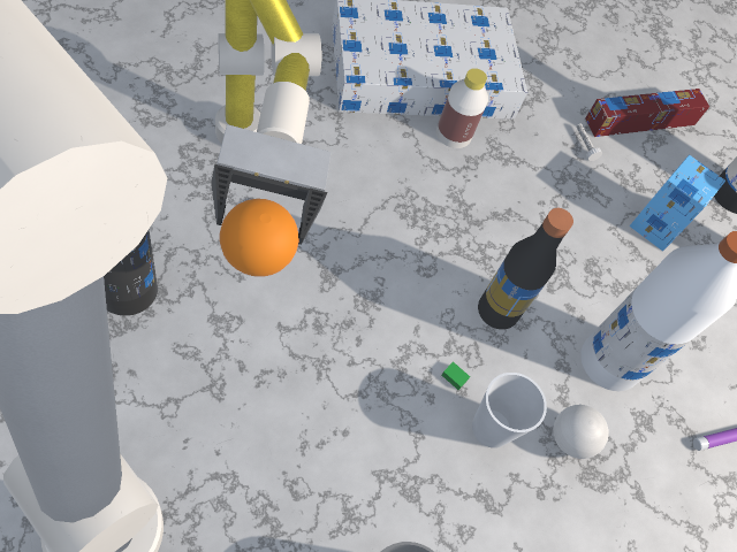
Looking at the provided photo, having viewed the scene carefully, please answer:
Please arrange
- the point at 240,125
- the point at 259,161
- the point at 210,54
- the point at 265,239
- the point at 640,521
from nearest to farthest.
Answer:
the point at 265,239
the point at 259,161
the point at 640,521
the point at 240,125
the point at 210,54

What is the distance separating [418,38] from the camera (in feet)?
4.02

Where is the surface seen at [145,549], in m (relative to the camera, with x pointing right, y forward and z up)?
(-0.236, 0.828, -0.290)

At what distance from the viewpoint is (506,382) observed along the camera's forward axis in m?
0.94

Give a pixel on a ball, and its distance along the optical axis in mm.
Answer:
(580, 431), 945 mm

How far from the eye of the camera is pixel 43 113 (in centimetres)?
28.1

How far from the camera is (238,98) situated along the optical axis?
1.06m

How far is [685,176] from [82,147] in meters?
0.99

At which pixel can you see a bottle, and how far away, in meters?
[524,273], 0.945 meters

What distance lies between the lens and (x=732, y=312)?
1.15m

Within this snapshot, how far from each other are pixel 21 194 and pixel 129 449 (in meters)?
0.69

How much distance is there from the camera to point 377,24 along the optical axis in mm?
1224

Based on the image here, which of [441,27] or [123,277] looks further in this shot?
[441,27]

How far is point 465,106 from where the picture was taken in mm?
1133

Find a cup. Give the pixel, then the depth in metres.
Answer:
(510, 408), 0.984 metres

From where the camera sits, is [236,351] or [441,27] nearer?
[236,351]

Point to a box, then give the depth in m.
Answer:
(646, 112), 1.250 m

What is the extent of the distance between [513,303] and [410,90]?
15.06 inches

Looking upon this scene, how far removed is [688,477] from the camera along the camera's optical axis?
3.300 feet

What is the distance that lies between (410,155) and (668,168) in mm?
428

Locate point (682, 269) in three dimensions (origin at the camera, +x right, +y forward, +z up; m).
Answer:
(0.341, 0.849, 0.007)
